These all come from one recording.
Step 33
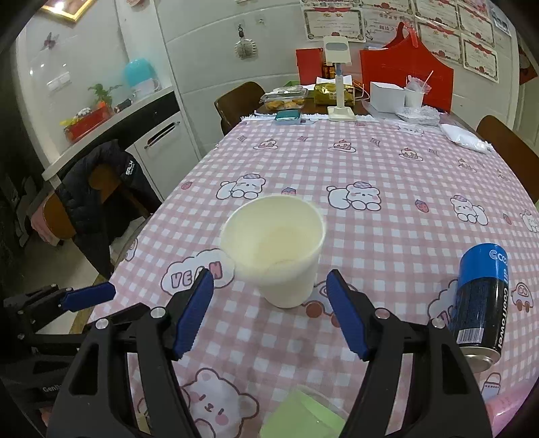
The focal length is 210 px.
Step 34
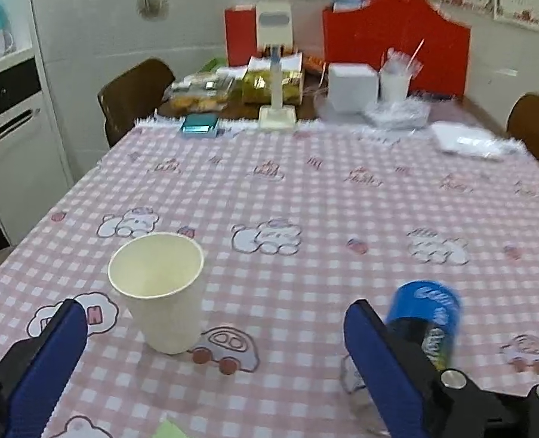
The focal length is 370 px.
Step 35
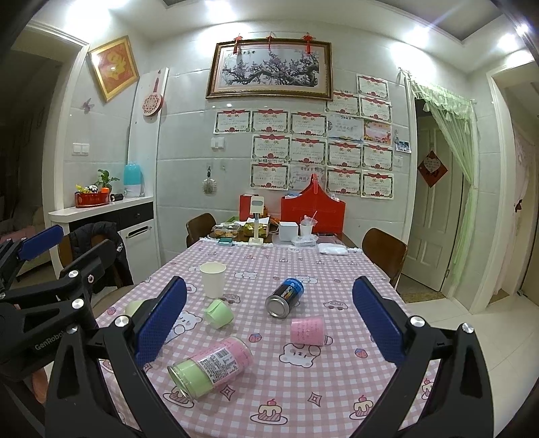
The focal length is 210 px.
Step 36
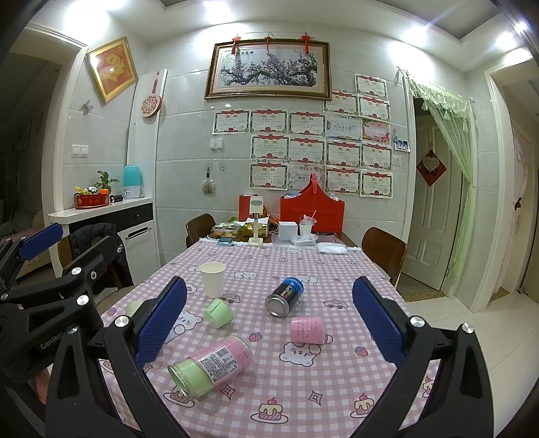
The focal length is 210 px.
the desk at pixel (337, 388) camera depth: 0.253 meters.
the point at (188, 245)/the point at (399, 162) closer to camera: The point at (188, 245).
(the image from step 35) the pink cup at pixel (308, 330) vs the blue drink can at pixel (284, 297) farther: The blue drink can.
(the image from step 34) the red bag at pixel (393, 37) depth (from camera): 0.835 meters.
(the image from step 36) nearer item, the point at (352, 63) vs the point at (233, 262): The point at (233, 262).
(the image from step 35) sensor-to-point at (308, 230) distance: 1.120 meters.
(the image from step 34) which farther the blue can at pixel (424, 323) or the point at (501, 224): The point at (501, 224).
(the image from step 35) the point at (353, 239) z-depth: 1.498 meters.
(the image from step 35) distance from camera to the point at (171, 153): 1.515 meters.
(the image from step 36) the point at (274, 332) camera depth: 0.418 meters.
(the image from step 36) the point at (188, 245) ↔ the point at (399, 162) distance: 1.600 meters.
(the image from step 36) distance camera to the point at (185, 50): 1.320 meters.
